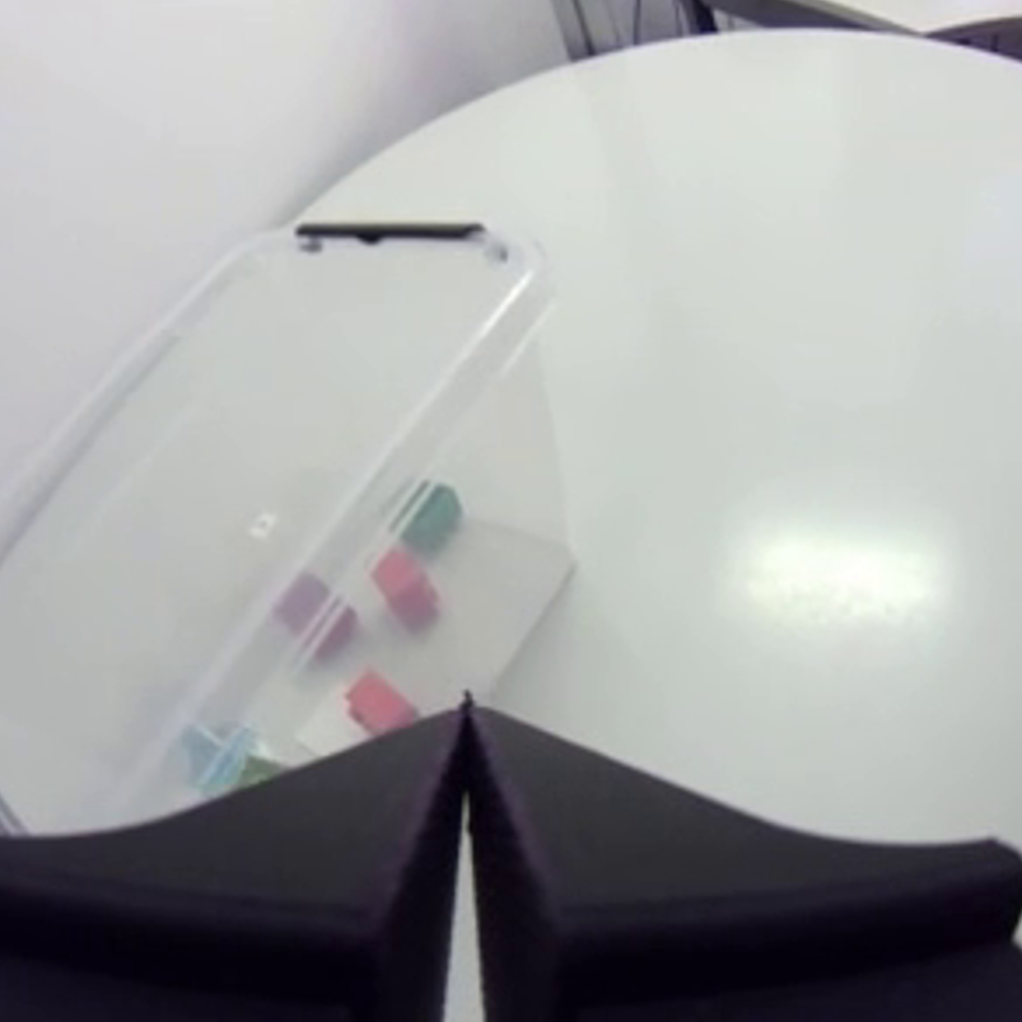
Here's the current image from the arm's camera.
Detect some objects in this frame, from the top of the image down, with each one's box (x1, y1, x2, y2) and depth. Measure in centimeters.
1. green block: [399, 483, 462, 556], 28.9 cm
2. red block: [374, 546, 438, 630], 28.6 cm
3. purple block: [276, 574, 357, 658], 22.0 cm

